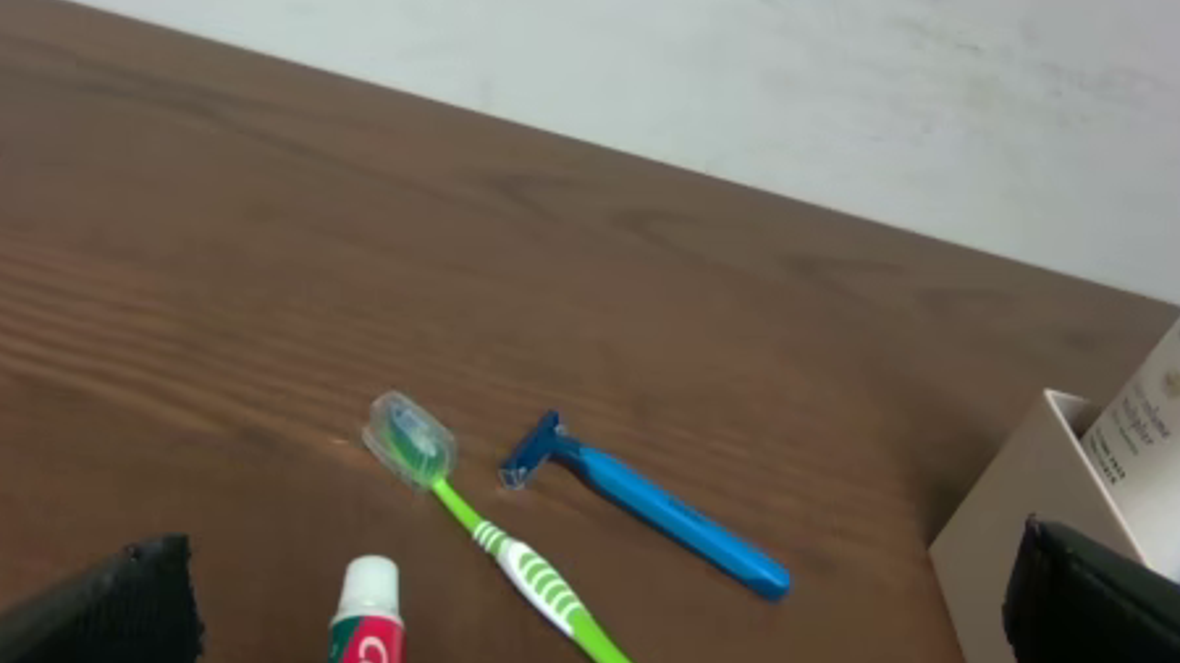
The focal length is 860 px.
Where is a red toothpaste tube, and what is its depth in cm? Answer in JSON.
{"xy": [365, 627], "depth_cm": 24.0}
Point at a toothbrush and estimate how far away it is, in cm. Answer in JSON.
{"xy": [407, 438], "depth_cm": 31.5}
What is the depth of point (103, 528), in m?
0.268
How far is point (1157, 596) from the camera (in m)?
0.074
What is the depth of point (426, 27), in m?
0.585
